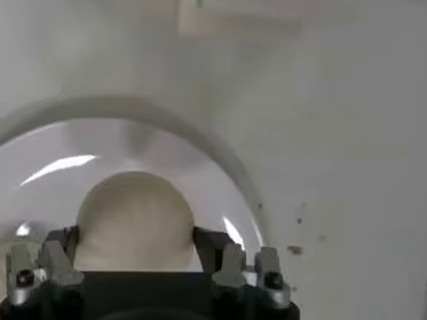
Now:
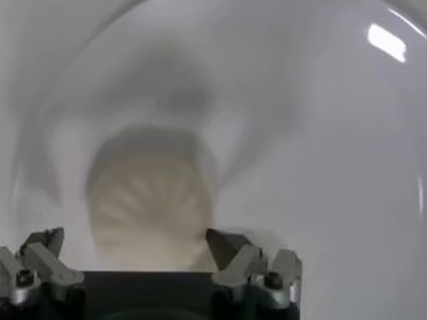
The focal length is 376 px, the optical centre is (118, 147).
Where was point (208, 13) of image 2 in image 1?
[66, 143]
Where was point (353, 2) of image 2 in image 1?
[167, 139]
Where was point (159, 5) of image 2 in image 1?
[29, 138]
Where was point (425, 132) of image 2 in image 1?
[223, 228]
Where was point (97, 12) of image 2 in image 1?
out of view
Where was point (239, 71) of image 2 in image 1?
[91, 182]
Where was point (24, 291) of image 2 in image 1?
on the gripper
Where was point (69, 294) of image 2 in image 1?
on the gripper
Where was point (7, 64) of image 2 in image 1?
out of view
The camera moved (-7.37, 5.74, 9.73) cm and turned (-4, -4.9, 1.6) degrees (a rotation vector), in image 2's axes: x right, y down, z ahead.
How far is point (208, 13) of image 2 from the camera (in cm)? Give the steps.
Same point in image 1: (66, 143)
Lens distortion: small
With the camera's turn undone = (66, 143) rotated by (4, 4.9, -1.6) degrees = (98, 118)
Shift in x = 98 - 208 = -110 px
Pixels from centre = 98 - 118 = -20 px
Depth = (focal length · move right - pixels from centre · move ahead) / shift = (376 · (-7.37) - (-20) · 9.73) / (-110) = (-2771.12 - (-194.6)) / (-110) = -2576.52 / (-110) = 23.4 cm
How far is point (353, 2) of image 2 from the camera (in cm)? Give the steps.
Same point in image 1: (167, 139)
Lens distortion: small
With the camera's turn undone = (167, 139) rotated by (4, 4.9, -1.6) degrees = (200, 110)
Shift in x = 200 - 353 = -153 px
Pixels from centre = 200 - 118 = 82 px
Depth = (focal length · move right - pixels from centre · move ahead) / shift = (376 · (-7.37) - 82 · 9.73) / (-153) = (-2771.12 - 797.86) / (-153) = -3568.98 / (-153) = 23.3 cm
